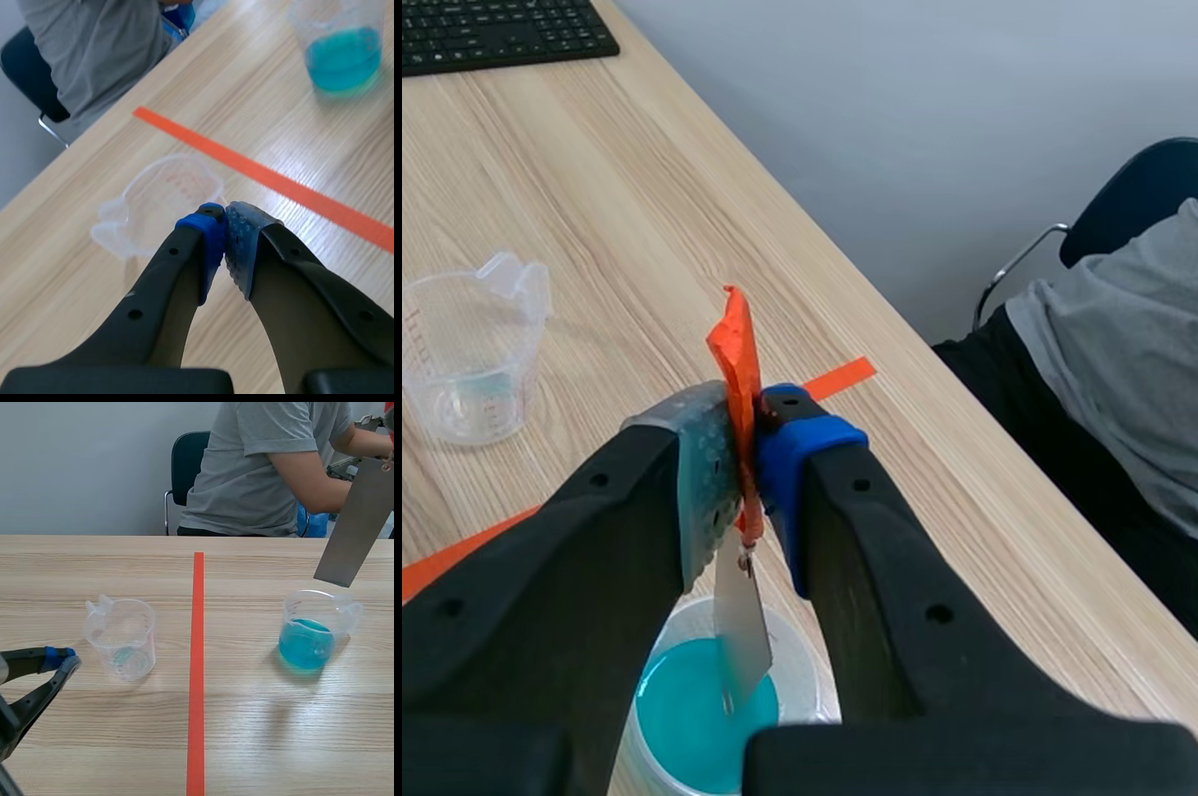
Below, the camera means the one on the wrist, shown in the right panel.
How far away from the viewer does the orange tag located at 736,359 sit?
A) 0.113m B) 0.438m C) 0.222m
A) 0.113m
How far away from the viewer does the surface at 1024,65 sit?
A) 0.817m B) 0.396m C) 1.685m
A) 0.817m
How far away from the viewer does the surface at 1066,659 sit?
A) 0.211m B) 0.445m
B) 0.445m
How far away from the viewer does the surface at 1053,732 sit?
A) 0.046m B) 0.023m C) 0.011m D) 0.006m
A) 0.046m
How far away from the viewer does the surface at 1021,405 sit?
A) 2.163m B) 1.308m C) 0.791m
C) 0.791m
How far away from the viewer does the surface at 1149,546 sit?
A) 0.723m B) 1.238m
A) 0.723m
